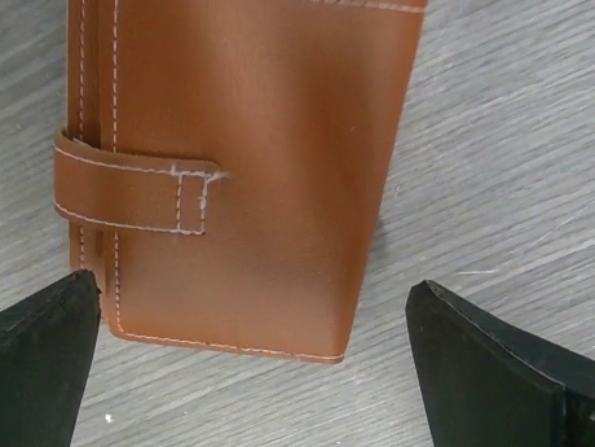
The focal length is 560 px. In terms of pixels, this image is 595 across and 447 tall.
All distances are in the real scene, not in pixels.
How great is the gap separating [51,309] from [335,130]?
0.250 ft

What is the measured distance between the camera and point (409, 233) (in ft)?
0.551

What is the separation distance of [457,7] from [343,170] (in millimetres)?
49

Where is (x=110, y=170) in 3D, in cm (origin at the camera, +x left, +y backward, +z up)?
(4.5, -13.1, 1.3)

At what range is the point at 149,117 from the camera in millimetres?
130

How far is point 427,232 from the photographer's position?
0.168 metres

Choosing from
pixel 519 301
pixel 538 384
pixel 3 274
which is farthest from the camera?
pixel 519 301

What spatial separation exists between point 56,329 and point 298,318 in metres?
0.066

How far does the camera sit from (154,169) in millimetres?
133

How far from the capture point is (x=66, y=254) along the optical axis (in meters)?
0.159

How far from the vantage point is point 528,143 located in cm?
15.9

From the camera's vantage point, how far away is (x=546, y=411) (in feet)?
0.263

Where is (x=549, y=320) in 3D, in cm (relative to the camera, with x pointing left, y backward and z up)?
(-8.2, -18.8, -3.2)

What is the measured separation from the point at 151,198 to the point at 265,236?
3.1 centimetres

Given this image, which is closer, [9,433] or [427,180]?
[9,433]

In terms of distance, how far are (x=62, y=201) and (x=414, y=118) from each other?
0.094m

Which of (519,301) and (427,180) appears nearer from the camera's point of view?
(427,180)

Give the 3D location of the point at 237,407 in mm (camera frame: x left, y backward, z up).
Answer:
(21, -191, -63)

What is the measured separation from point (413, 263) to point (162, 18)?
0.330 ft

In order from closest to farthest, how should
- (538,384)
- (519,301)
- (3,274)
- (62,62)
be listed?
(538,384)
(62,62)
(3,274)
(519,301)

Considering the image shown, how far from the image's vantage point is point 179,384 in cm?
18.4

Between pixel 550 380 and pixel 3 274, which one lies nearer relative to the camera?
pixel 550 380

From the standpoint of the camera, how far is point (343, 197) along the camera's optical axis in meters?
0.144
